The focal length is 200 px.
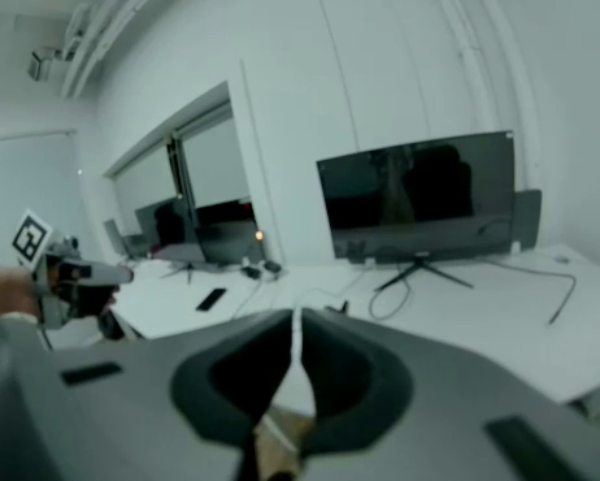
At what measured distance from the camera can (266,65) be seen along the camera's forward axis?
713 millimetres

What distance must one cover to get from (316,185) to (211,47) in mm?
1040

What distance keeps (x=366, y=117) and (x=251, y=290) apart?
0.87 meters

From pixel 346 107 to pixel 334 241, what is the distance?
1.817ft

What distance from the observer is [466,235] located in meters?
0.52

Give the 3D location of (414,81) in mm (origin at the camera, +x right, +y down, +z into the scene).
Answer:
(463, -610, 557)

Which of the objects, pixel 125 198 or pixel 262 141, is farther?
pixel 125 198

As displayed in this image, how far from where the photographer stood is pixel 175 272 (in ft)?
3.82

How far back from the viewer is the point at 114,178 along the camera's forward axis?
70.41 inches

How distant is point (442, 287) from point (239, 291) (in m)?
0.78

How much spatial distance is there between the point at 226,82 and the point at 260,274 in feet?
3.33

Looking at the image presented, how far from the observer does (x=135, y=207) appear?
5.728 ft

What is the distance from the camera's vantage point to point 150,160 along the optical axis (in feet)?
4.67

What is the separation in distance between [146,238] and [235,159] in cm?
82.3

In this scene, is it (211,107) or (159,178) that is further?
(159,178)

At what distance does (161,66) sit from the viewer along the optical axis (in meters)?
0.90

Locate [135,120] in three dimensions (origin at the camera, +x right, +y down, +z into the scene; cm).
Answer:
(-138.6, -96.3, 115.1)

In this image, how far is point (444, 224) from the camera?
52.9 cm

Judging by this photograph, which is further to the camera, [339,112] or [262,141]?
[262,141]

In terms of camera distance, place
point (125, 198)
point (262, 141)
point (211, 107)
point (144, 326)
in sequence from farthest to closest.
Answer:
point (125, 198), point (211, 107), point (262, 141), point (144, 326)

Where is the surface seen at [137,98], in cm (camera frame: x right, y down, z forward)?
(-136.5, -113.5, 107.1)

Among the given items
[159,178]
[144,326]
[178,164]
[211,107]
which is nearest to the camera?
[144,326]

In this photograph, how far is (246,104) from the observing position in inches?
31.71
